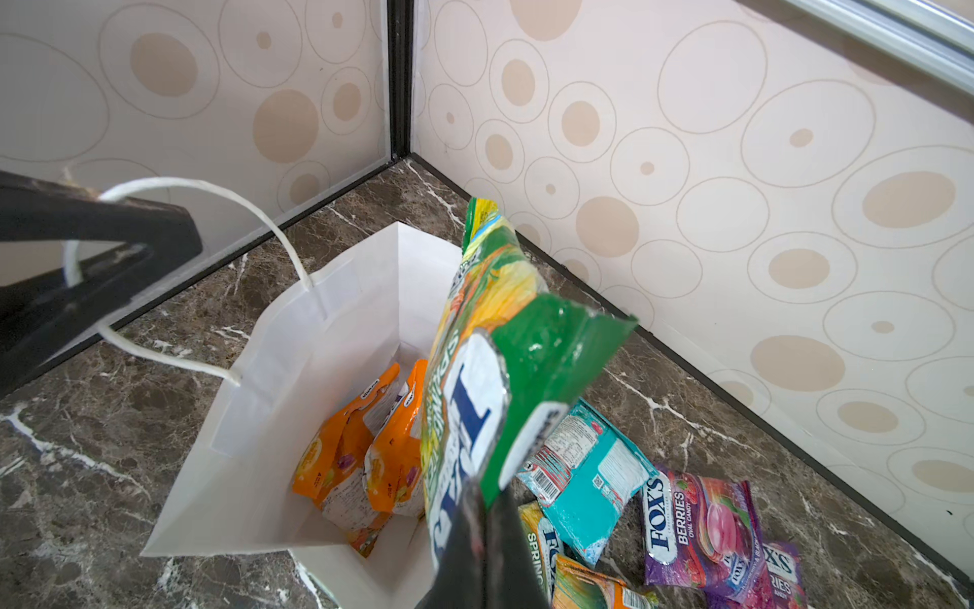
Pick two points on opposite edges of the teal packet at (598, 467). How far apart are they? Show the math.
Real size ≈ 14.3 cm
Endpoints: (552, 522), (625, 437)
Size in the image = √((625 - 552)² + (522 - 437)²) = 112 px
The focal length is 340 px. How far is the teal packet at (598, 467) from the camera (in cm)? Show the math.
Distance = focal length × real size / size in the image = 340 × 14.3 / 112 = 43.4 cm
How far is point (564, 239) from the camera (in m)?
0.626
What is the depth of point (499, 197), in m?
0.657
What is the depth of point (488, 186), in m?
0.659
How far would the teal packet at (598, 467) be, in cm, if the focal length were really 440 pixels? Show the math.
Distance = focal length × real size / size in the image = 440 × 14.3 / 112 = 56.2 cm
